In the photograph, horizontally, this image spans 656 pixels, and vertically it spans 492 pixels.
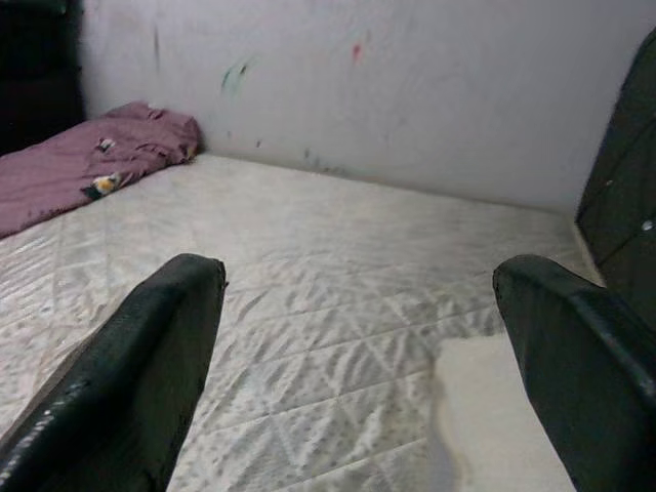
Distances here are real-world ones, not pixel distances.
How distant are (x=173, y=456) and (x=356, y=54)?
128.7 centimetres

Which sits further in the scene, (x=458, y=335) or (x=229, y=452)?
(x=458, y=335)

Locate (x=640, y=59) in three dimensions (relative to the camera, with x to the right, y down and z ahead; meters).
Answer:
(0.693, -0.406, 0.932)

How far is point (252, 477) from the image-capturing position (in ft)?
1.56

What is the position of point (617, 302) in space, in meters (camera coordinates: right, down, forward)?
(0.050, 0.010, 0.072)

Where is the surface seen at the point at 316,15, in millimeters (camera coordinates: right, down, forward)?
(-35, -657, 1210)

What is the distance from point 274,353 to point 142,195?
736 mm

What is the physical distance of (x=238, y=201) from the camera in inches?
45.52

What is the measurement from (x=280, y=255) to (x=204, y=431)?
0.44m

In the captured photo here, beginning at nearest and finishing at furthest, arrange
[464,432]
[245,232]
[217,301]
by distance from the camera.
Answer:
[217,301] → [464,432] → [245,232]

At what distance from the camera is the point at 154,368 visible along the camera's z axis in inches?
2.50

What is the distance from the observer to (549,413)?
0.267 ft

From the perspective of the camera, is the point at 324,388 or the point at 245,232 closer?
the point at 324,388

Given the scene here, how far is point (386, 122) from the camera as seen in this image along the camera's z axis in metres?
1.26

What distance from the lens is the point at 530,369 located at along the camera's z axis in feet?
0.29

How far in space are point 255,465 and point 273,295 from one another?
334mm

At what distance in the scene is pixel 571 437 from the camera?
0.07 m

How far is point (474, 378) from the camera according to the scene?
0.47 m

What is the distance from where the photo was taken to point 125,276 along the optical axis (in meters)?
0.82

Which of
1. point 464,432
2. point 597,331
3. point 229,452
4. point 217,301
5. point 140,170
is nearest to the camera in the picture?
point 597,331

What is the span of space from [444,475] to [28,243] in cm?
95.0

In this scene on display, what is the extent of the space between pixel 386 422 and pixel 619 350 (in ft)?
1.77

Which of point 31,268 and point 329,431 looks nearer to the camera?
point 329,431
